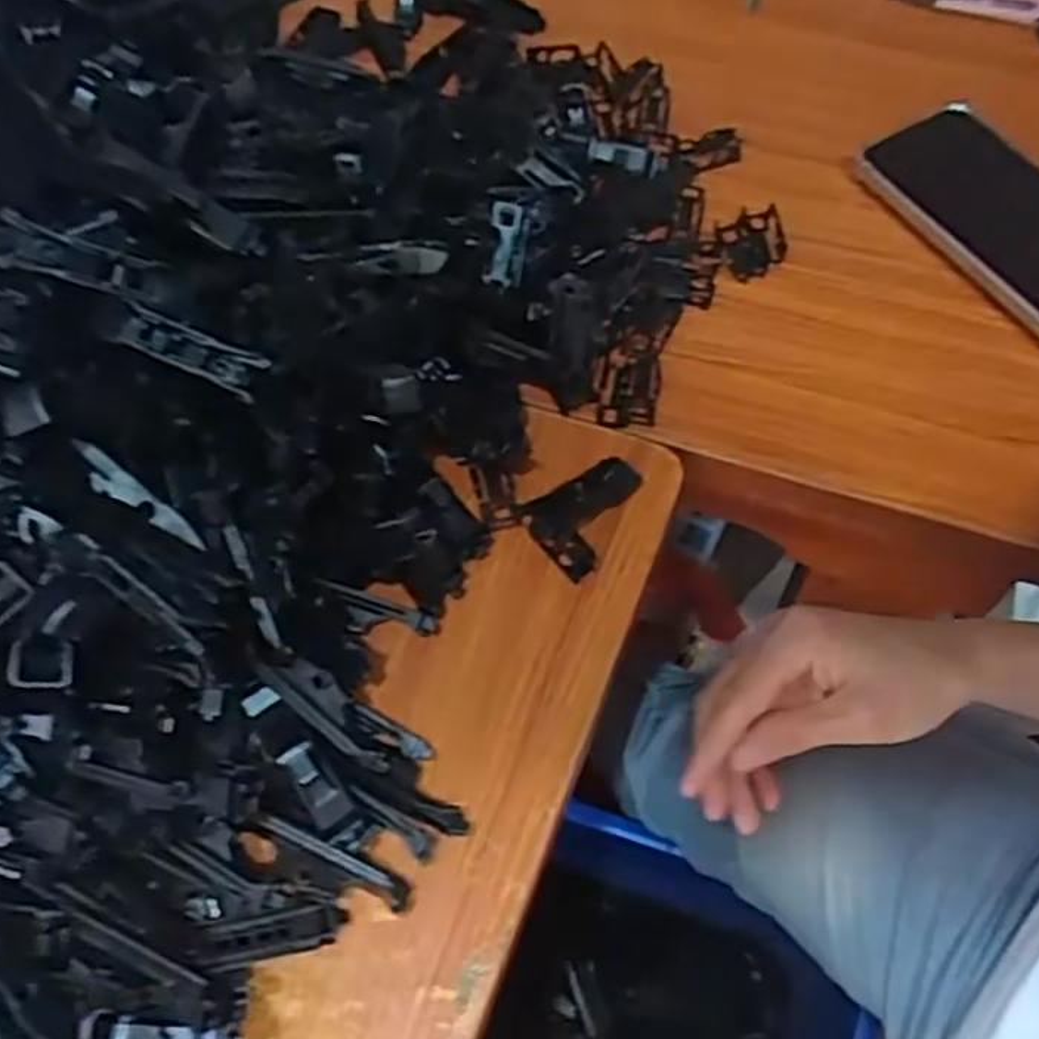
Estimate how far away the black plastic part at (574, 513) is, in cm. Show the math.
Edge pixels: (542, 552), (635, 470)
Physical size ≈ 5.9 cm
Apparent size = √((635 - 542)² + (552 - 470)²) = 124 px
Focal length ≈ 940 px
Depth = focal length × physical size / apparent size = 940 × 5.9 / 124 = 44.7 cm
